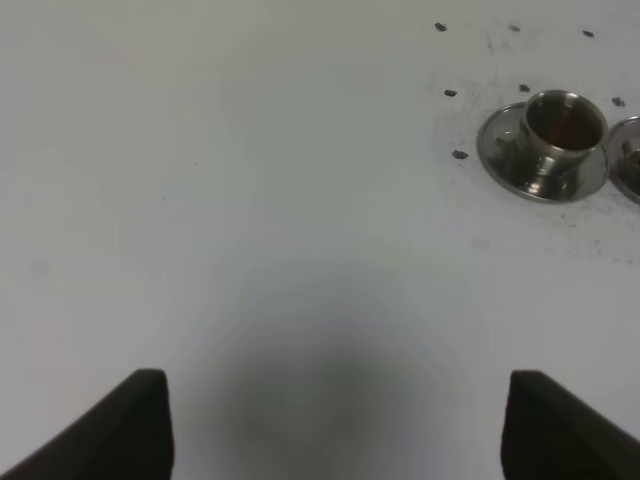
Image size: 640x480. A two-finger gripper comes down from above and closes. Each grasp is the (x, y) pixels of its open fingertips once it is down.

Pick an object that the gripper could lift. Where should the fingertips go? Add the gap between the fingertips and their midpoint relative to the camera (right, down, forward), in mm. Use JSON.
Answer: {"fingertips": [[490, 152], [609, 158]], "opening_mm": 84, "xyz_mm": [161, -57, 426]}

